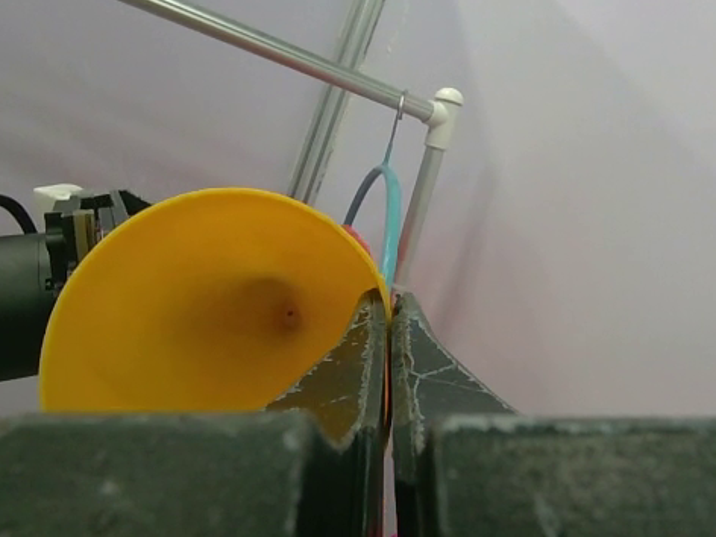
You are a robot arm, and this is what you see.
Please report the distance between the lens and the surface at (67, 423). [cm] 3.6 centimeters
Tell me the distance between the surface at (430, 117) and the surface at (67, 423). [cm] 59.0 centimeters
Is the surface at (358, 279) or the surface at (636, 178) the nearer one? The surface at (358, 279)
